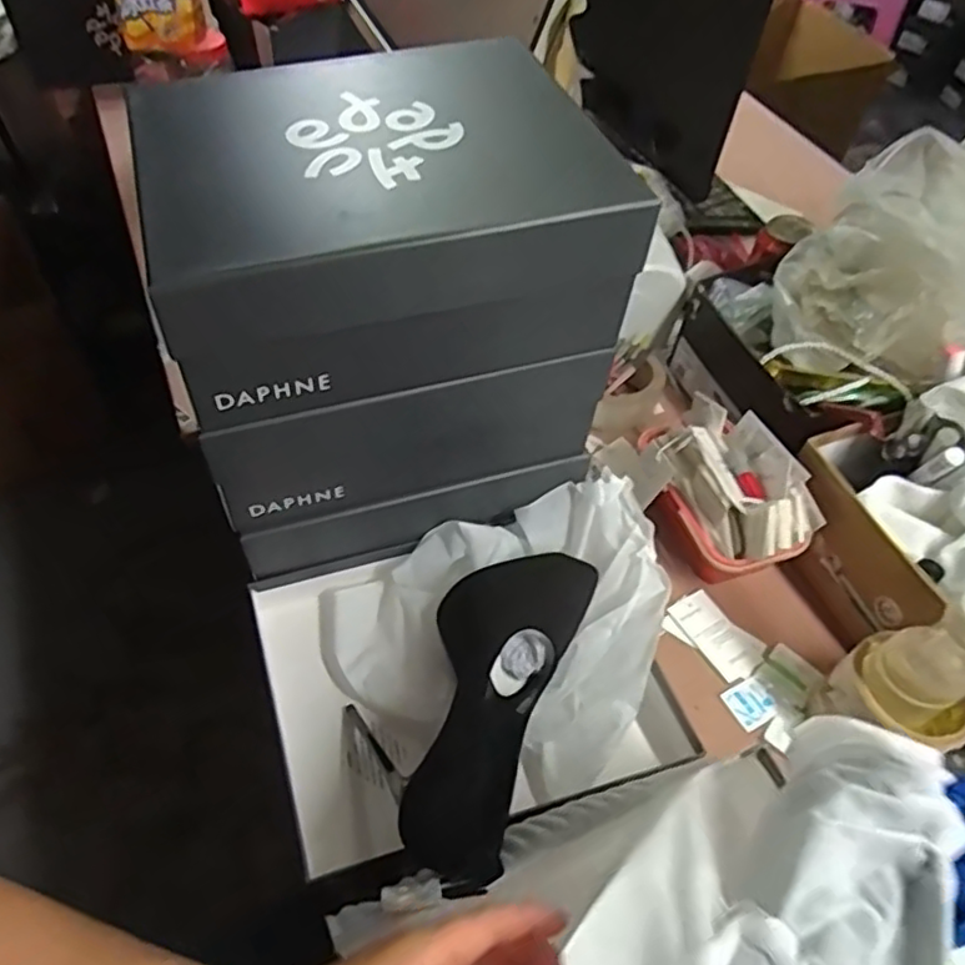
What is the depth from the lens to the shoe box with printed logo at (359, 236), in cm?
51.8
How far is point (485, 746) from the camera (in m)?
0.510
